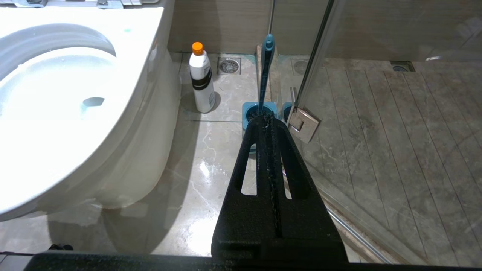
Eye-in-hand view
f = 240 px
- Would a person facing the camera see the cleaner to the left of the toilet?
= yes
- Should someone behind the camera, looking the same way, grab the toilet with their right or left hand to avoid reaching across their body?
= left
